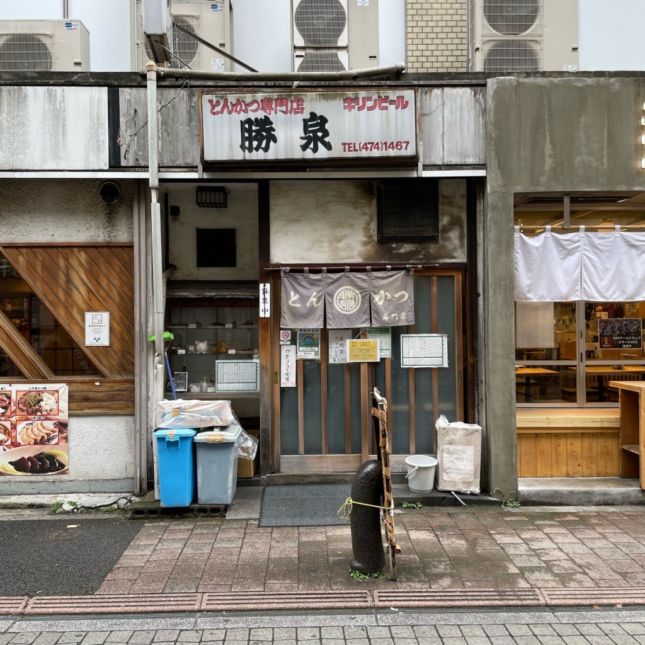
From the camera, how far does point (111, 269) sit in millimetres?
7918

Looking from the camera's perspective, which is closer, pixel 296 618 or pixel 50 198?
pixel 296 618

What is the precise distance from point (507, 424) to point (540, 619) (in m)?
3.15

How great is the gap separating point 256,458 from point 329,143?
4.89 m

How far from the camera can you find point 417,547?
6090mm

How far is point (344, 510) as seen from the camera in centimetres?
698

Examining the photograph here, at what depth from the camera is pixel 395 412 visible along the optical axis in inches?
320

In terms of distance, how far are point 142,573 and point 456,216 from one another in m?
6.25

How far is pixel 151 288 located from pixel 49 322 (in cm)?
167

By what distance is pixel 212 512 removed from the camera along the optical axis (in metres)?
7.09

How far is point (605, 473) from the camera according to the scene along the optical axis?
812 cm

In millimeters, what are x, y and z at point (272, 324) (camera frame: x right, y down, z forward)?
(-750, 33, 8031)

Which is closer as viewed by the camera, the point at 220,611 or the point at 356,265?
the point at 220,611

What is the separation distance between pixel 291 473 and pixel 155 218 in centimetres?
416

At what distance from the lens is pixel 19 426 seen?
7758 mm

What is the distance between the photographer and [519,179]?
25.0 ft

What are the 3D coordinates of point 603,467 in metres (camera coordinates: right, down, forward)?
(4.25, 2.19, 8.12)

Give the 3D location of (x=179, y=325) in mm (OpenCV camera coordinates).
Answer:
(-2504, 50, 9375)

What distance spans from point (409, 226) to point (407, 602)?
5025 mm

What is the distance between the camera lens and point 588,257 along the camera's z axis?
7.82m

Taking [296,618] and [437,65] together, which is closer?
[296,618]
